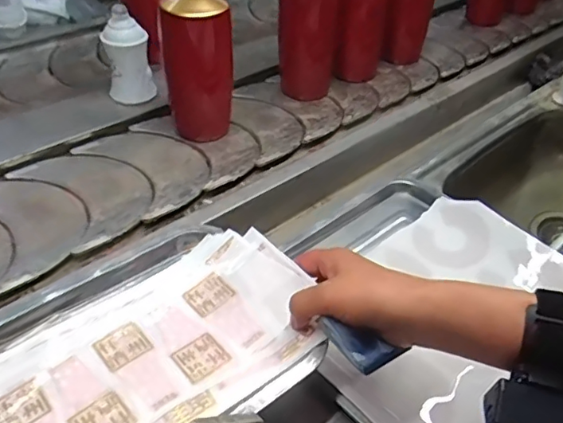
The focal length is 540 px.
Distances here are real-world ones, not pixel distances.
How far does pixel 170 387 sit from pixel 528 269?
1.244ft

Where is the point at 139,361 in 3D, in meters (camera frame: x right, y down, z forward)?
(-0.109, 0.116, 0.434)

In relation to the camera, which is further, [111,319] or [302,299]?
[111,319]

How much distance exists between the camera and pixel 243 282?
484 mm

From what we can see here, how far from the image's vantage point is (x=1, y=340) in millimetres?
457

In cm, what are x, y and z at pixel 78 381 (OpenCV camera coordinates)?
(-14.9, 12.7, 42.1)

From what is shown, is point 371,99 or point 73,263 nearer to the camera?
point 73,263

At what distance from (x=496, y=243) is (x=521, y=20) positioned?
69.4 cm

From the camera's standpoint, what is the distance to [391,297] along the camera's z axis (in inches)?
14.88

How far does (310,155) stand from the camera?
2.244 feet

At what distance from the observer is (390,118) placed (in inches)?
30.05

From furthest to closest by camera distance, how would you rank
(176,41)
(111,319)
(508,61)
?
(508,61) > (176,41) > (111,319)

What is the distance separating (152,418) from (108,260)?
169 mm

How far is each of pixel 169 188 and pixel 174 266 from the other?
0.521 feet

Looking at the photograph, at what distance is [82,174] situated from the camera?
66.5cm

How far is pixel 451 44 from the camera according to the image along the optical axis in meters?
0.969

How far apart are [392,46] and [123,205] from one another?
51.6 cm

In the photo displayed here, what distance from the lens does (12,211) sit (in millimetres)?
618

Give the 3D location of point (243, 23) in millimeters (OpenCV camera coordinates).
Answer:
(-65, -330, 964)

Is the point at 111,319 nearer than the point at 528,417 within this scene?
No

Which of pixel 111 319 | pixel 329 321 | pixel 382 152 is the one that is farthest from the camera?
pixel 382 152

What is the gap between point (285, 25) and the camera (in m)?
0.756

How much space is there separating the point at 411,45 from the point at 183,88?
41.7cm
